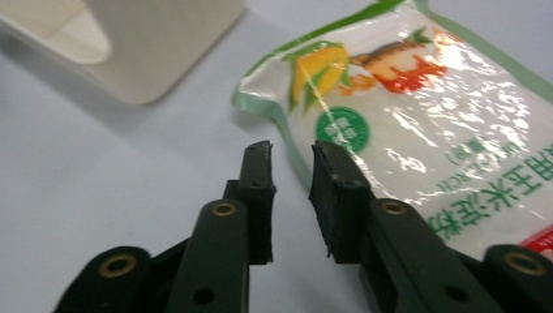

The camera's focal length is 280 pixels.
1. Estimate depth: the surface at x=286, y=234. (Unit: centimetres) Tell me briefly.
The camera is 14.4 centimetres from the surface at x=286, y=234.
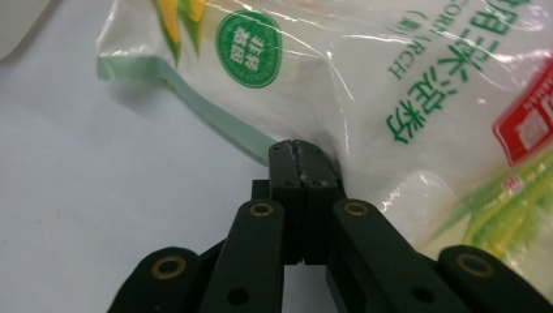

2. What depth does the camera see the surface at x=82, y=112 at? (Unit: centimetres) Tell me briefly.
14.3 centimetres or so.
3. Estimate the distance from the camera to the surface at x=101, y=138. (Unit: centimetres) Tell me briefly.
It's about 13.6 centimetres away.
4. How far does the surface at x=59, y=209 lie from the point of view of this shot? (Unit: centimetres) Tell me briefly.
Somewhere near 12.8 centimetres.
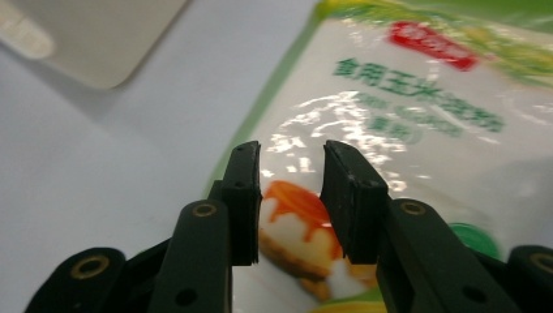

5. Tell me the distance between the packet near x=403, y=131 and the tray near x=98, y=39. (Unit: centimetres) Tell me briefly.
It comes to 17.7 centimetres.
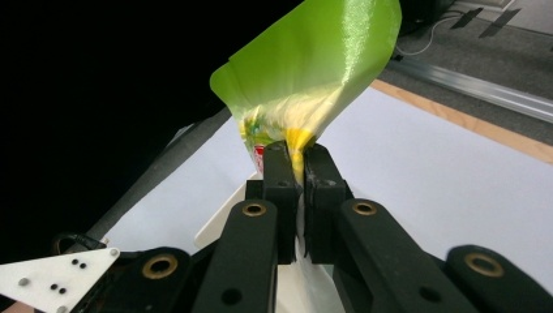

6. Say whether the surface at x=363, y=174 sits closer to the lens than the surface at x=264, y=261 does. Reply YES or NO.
NO.
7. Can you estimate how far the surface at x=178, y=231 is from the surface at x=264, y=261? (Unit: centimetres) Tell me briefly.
Just about 41.9 centimetres.
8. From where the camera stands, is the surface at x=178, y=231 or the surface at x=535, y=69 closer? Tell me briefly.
Pretty sure it's the surface at x=178, y=231.
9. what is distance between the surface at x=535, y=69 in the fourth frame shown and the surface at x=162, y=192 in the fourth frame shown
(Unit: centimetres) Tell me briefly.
Around 146.4 centimetres, point to point.
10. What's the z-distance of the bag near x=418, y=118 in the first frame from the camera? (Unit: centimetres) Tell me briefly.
Depth: 13.1 centimetres.
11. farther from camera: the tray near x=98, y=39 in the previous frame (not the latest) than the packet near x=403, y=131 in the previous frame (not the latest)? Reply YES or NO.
YES.
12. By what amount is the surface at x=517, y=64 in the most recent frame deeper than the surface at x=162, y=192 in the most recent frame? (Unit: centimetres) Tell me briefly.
Around 68.4 centimetres, I think.
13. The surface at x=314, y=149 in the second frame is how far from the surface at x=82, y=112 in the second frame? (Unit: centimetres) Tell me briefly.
12.2 centimetres
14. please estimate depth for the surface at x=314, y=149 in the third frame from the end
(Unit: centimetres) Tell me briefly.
Around 10.1 centimetres.
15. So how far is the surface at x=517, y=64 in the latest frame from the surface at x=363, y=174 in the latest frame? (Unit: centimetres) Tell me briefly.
It comes to 125.7 centimetres.
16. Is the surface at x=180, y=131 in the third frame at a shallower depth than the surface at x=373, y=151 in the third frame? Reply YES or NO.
NO.
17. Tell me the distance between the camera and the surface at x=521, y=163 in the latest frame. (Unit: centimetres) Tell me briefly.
About 32.7 centimetres from the camera.
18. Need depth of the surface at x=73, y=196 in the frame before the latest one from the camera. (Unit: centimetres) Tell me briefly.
Maybe 18.4 centimetres.
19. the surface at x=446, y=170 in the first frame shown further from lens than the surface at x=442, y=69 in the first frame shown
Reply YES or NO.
NO.
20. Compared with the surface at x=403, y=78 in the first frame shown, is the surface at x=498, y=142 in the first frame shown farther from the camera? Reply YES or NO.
NO.
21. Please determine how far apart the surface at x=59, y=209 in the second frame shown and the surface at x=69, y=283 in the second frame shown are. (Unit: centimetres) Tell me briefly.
About 3.4 centimetres, straight-line.
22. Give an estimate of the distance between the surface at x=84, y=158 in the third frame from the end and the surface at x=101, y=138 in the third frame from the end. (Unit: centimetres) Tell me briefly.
Roughly 1.2 centimetres.
